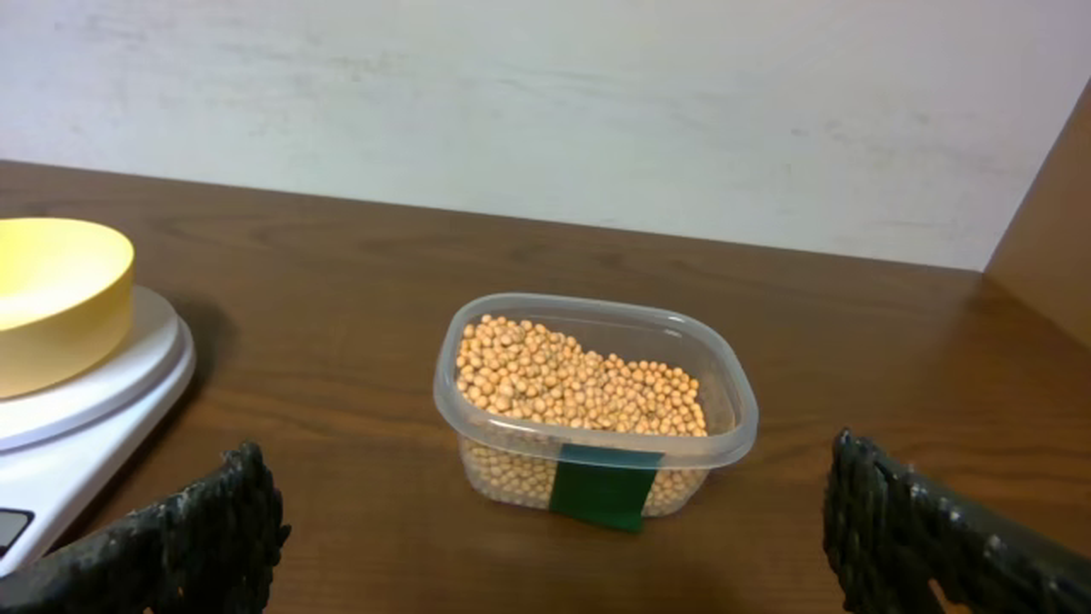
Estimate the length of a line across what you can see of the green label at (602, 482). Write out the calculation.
Actual size: about 4.6 cm
Edge pixels: (556, 471), (647, 494)
Apparent size = sqrt((647 - 556)^2 + (494 - 471)^2) = 94 px
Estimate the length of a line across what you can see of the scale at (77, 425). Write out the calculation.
Actual size: about 5.5 cm
Edge pixels: (31, 392), (118, 468)
Apparent size = sqrt((118 - 31)^2 + (468 - 392)^2) = 116 px
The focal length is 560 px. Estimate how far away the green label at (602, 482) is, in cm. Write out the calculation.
Depth = focal length * actual size / apparent size = 560 * 4.6 / 94 = 27.4 cm
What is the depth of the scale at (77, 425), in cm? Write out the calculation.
Depth = focal length * actual size / apparent size = 560 * 5.5 / 116 = 26.6 cm
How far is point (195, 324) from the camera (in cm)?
39.5
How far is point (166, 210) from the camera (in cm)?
55.1
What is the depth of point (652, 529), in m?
0.287
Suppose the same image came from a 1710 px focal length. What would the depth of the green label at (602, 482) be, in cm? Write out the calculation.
Depth = focal length * actual size / apparent size = 1710 * 4.6 / 94 = 83.7 cm
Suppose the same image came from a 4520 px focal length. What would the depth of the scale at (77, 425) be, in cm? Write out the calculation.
Depth = focal length * actual size / apparent size = 4520 * 5.5 / 116 = 214.3 cm
